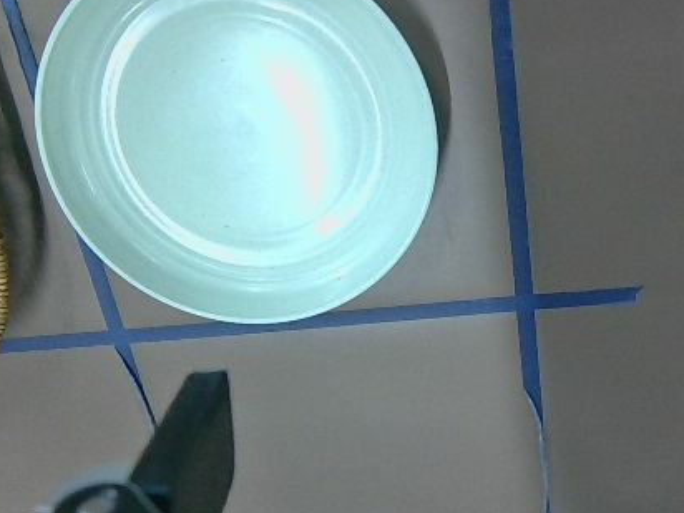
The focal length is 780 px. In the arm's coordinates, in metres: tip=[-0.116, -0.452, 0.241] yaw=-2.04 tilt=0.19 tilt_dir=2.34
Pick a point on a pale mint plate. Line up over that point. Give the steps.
Pale mint plate: pixel (236, 113)
Spot straight below the gripper: (469, 93)
Offset right in the picture ≈ -0.117 m
Offset up in the picture ≈ -0.009 m
Picture right, in the arm's axes = (cos(yaw), sin(yaw)) = (cos(-2.04), sin(-2.04)) = (-0.452, -0.892)
Picture up, in the arm's axes = (-sin(yaw), cos(yaw)) = (0.892, -0.452)
Move = offset right × picture right + offset up × picture up = -0.117 × (-0.452, -0.892) + (-0.009) × (0.892, -0.452) = (0.045, 0.108) m
Goal = tip + move = (-0.116, -0.452) + (0.045, 0.108) = (-0.071, -0.344) m
Length of the move = √(0.045² + 0.108²) = 0.117 m
Already lined up (within 0.02 m)? 0.117 ≥ 0.02, so no
